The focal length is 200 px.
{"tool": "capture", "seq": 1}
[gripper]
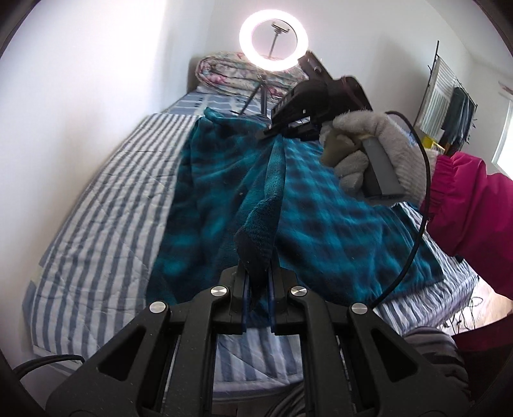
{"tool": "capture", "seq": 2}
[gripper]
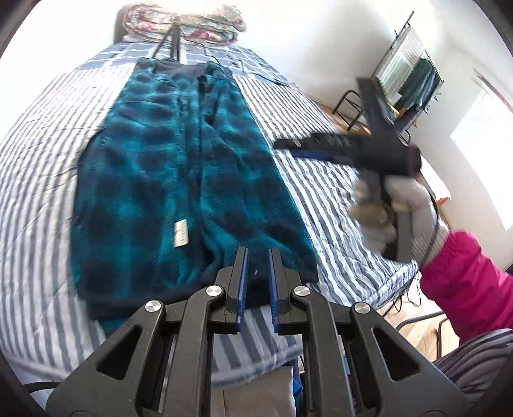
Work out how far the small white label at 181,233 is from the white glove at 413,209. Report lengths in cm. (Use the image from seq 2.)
21.6 centimetres
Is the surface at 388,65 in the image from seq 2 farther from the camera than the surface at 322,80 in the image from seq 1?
Yes
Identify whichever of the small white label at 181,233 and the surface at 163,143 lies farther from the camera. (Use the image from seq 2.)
The surface at 163,143
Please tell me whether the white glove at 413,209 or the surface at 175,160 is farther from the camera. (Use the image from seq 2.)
The surface at 175,160
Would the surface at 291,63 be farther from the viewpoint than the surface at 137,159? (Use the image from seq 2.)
Yes
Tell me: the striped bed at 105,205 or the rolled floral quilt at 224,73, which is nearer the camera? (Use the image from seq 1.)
The striped bed
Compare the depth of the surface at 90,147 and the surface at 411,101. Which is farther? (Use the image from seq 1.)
The surface at 411,101
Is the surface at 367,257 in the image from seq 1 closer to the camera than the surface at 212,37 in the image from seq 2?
Yes
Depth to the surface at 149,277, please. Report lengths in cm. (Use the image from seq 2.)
15.3 centimetres
